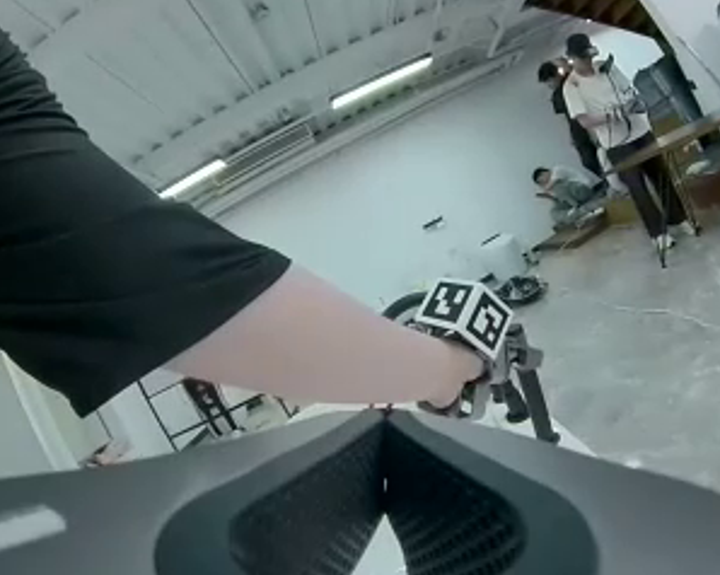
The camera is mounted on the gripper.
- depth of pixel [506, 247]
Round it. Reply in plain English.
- The distance from the camera to pixel [506, 247] is 4.0 meters.
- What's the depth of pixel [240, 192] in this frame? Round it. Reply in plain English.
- Pixel [240, 192] appears at a camera distance of 4.4 meters.
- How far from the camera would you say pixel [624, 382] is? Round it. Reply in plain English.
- The z-distance from the camera to pixel [624, 382] is 1.3 meters.
